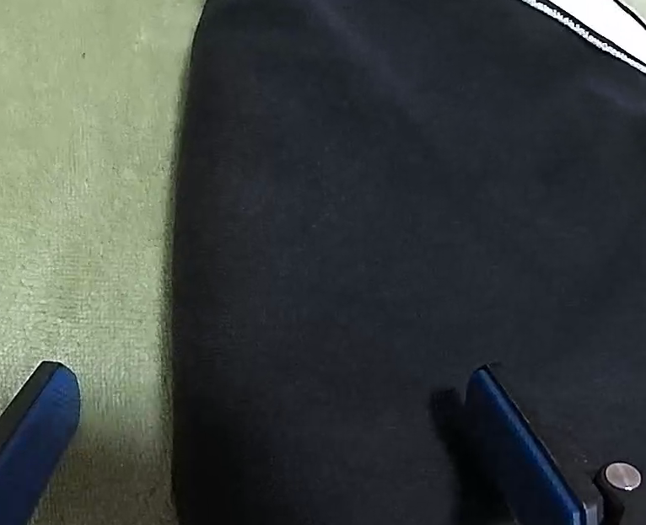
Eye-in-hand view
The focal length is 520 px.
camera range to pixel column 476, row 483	11.6 cm
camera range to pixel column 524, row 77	18.0 cm
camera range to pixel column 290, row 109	14.2 cm
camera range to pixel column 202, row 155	13.8 cm
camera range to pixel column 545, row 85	18.4 cm
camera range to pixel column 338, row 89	14.8 cm
